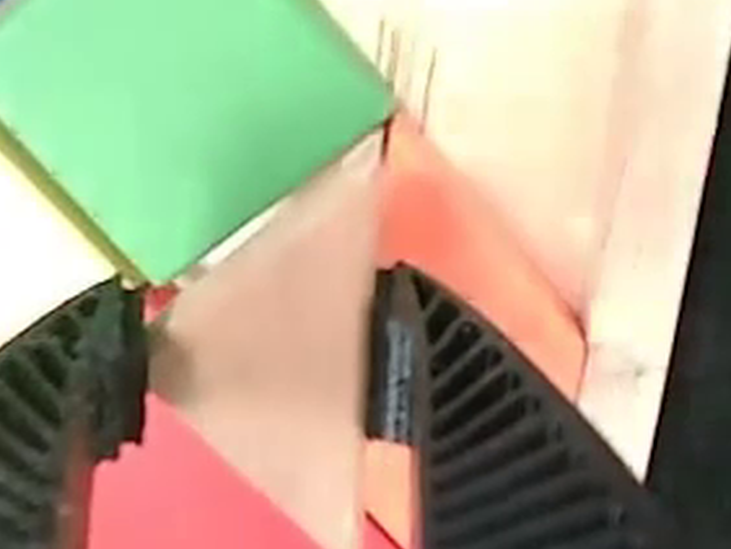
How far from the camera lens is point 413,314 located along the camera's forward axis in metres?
0.12

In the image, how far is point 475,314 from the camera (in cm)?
12.1

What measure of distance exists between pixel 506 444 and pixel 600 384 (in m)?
0.04

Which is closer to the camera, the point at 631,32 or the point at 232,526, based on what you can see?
the point at 631,32

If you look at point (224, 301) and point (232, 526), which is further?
point (232, 526)

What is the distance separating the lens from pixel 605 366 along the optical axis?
0.474 ft

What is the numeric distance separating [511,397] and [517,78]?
0.04 meters

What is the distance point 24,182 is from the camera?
0.14 m

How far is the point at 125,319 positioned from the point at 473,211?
43 mm

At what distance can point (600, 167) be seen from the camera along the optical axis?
0.448 feet

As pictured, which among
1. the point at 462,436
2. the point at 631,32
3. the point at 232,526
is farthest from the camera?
the point at 232,526

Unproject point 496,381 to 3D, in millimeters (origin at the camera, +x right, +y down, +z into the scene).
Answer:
(12, 10, 112)

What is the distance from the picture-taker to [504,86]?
0.13m

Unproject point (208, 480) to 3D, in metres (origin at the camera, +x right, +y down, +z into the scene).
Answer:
(-0.020, 0.026, 0.153)

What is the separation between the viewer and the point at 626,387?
0.14m

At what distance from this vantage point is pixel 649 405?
0.478 feet

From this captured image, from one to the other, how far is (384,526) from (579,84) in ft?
0.20

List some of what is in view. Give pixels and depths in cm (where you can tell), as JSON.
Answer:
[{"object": "orange triangle", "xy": [265, 389]}, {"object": "tray", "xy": [716, 73], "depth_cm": 12.8}]
